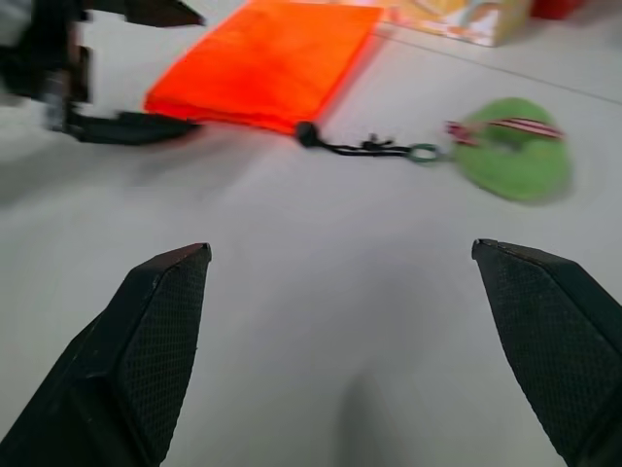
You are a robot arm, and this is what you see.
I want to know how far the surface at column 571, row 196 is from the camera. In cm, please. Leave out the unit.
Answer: 20.7
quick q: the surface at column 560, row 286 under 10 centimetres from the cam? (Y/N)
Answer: Y
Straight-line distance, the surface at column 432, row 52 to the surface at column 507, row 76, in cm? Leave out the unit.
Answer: 7.2
